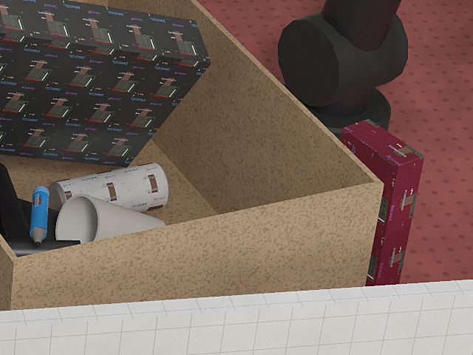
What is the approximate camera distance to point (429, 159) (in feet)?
8.072

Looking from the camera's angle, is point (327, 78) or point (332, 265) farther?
point (327, 78)

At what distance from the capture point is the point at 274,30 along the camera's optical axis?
2693 millimetres

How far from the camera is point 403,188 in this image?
2125 millimetres

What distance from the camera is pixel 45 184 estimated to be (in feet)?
7.569

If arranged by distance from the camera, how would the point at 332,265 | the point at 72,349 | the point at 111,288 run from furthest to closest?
the point at 332,265 > the point at 111,288 > the point at 72,349

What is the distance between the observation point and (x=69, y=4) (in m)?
2.088

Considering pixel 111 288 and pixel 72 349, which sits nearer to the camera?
pixel 72 349

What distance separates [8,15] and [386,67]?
1.903 ft

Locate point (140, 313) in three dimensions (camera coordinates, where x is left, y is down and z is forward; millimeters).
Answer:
(73, 105, 1535)

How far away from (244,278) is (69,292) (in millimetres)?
195

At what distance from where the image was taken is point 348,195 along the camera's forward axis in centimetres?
196.9

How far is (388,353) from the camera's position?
1620mm

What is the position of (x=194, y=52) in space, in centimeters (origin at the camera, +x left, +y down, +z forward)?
(4.5, -13.5, 215.1)

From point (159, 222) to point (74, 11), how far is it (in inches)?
10.09

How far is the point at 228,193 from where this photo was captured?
7.439ft

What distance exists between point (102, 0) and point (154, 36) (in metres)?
0.335

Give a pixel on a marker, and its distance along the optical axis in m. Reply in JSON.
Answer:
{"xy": [39, 214], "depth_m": 2.022}
